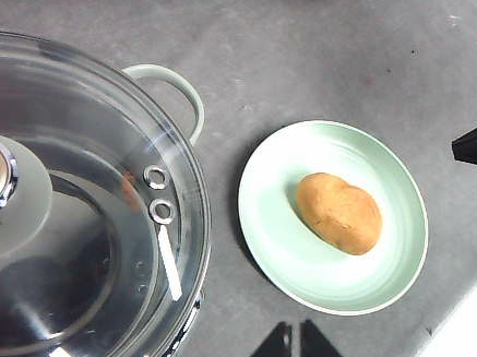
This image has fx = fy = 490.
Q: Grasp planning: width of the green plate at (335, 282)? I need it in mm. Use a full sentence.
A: From the image, the width of the green plate at (335, 282) is estimated at 207 millimeters.
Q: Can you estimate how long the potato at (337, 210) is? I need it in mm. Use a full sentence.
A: The real-world length of the potato at (337, 210) comes to approximately 93 millimeters.
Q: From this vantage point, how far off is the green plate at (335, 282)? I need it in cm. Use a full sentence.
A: The distance between the lens and the green plate at (335, 282) is 48.9 centimeters.
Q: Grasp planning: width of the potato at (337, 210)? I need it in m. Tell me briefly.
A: The estimated width of the potato at (337, 210) is 0.060 meters.
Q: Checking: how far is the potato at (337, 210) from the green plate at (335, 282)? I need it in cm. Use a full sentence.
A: The green plate at (335, 282) lies at a distance from the potato at (337, 210) of about 7.3 centimeters.
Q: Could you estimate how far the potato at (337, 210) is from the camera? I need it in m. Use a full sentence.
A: From the viewpoint of this photo, the potato at (337, 210) is 0.474 meters away.
